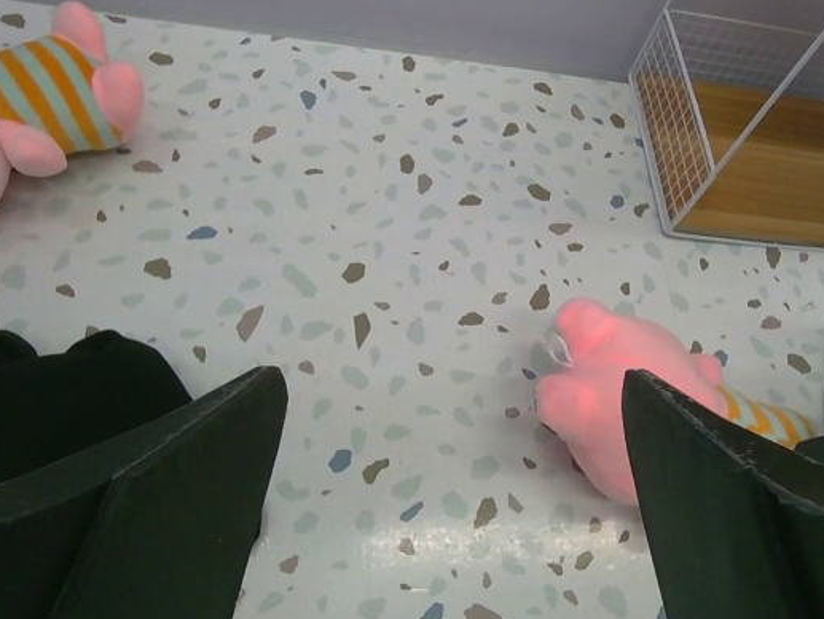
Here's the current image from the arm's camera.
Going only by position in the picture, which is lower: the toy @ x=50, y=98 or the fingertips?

The fingertips.

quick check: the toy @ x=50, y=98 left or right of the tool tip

Left.

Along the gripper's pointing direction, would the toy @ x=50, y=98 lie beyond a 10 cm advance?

Yes.

